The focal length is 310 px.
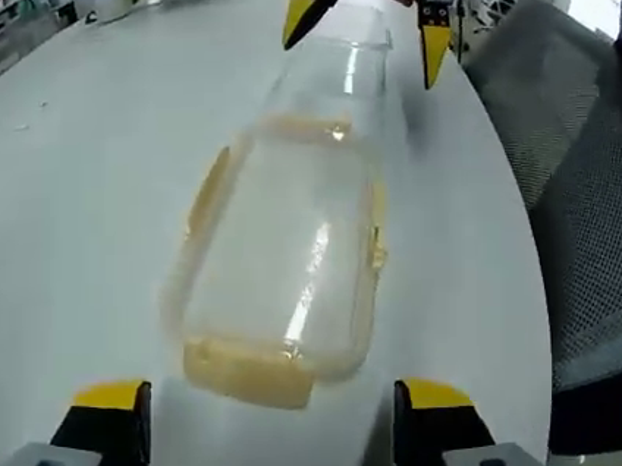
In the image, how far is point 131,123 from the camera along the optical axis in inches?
10.14

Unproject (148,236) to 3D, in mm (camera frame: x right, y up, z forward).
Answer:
(-105, -2, 183)

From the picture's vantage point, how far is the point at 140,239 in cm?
18.1

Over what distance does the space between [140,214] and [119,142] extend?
0.103 m

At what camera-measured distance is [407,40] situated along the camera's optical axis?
16.25 inches

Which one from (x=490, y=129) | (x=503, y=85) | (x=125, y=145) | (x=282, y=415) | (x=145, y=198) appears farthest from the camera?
(x=503, y=85)

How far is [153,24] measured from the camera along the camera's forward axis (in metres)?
0.485

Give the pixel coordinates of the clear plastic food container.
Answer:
(288, 251)

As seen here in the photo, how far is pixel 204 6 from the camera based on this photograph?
0.543 meters

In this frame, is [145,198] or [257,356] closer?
[257,356]

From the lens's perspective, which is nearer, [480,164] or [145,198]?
[145,198]

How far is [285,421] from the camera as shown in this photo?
127 millimetres

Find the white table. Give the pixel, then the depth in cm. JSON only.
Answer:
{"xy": [28, 223], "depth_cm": 18.4}

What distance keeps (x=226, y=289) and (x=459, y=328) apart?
5.26 inches

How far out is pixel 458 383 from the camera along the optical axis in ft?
0.455

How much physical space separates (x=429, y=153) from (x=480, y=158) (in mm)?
53

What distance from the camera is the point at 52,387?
0.386 feet

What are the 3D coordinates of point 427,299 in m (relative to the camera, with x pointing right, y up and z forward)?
(0.067, -0.038, 0.167)

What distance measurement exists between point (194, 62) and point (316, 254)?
31.8cm
